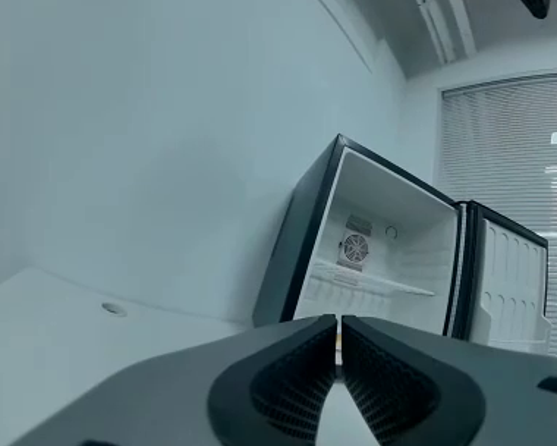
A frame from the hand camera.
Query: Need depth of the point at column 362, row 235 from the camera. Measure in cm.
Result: 63.5 cm
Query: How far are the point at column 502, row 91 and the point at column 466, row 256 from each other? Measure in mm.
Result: 1296 mm
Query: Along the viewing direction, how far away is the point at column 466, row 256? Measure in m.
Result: 0.413 m
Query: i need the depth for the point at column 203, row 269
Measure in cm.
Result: 60.1 cm
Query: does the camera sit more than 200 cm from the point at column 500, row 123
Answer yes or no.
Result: no
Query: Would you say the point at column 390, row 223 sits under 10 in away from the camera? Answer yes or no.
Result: no
